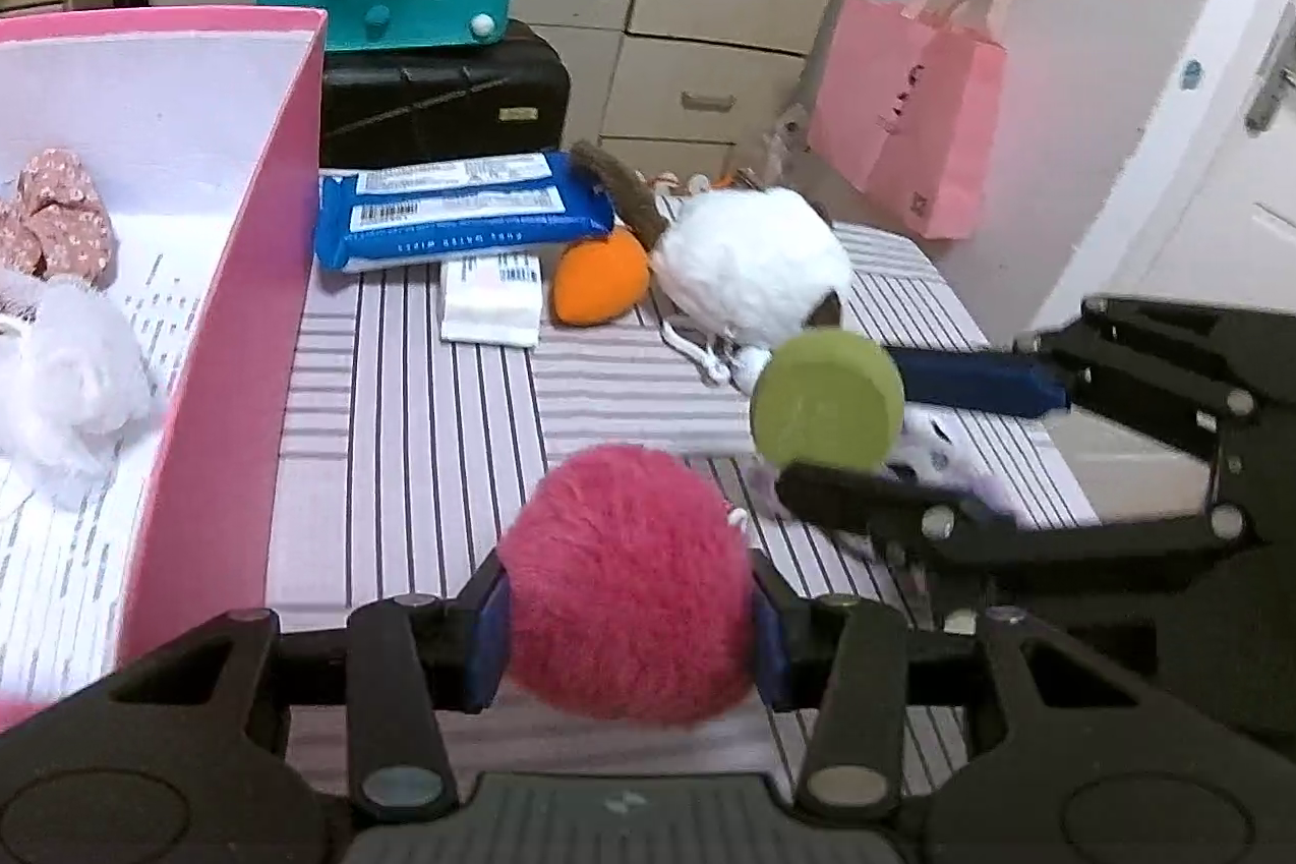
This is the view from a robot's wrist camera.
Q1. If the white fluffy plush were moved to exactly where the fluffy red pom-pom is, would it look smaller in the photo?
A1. no

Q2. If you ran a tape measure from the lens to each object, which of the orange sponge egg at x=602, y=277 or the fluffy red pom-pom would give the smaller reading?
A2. the fluffy red pom-pom

